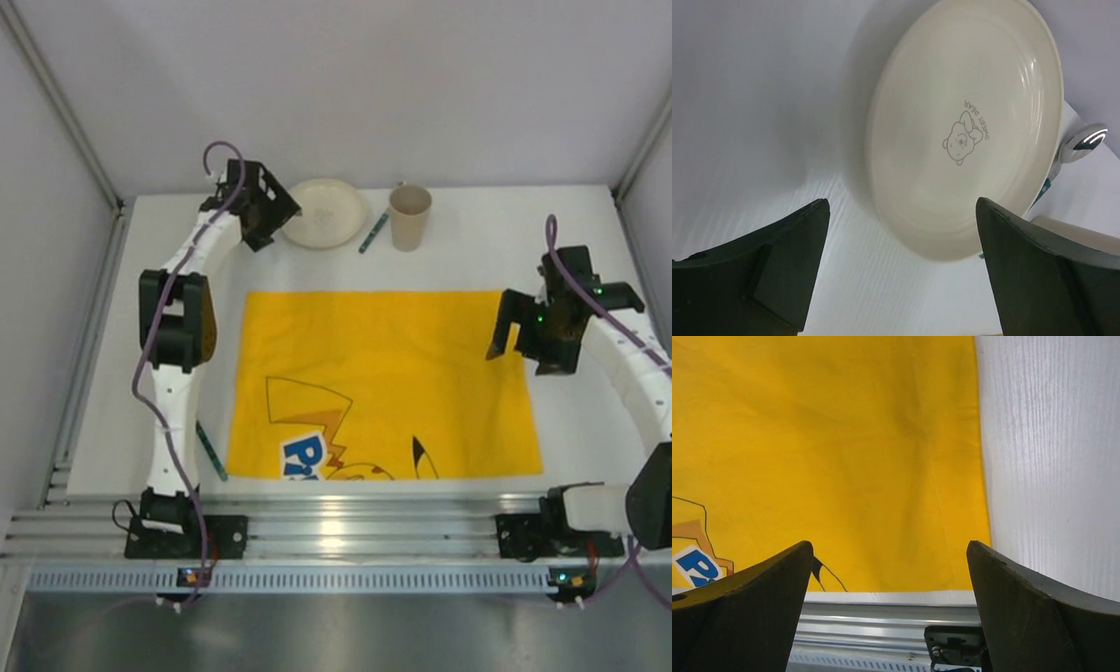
Query: What's the z-distance of the point at x=1033, y=190 from the camera? Tell me briefly.
Result: Estimated at 27.5 centimetres.
Query: Give me the depth of the point at x=739, y=305. Tell me briefly.
Result: It's 6.8 centimetres away.
Query: What's the distance from my viewpoint to the plate at x=966, y=133? Tell me briefly.
Result: Roughly 22.2 centimetres from the viewpoint.
Query: what depth is the point at x=706, y=79 at
Tell me briefly.
Result: The point at x=706, y=79 sits about 12.6 centimetres away.
